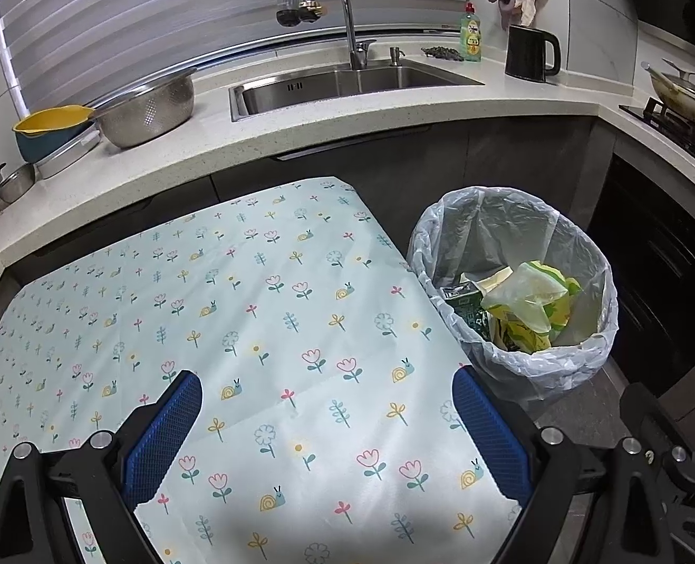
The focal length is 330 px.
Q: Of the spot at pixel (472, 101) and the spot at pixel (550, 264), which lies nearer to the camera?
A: spot at pixel (550, 264)
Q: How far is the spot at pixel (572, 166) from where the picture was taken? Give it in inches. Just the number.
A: 29.9
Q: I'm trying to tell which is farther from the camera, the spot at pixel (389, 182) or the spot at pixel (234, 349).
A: spot at pixel (389, 182)
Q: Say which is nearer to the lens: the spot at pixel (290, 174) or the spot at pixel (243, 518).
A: spot at pixel (243, 518)
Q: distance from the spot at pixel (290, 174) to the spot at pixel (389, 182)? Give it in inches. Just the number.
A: 7.8
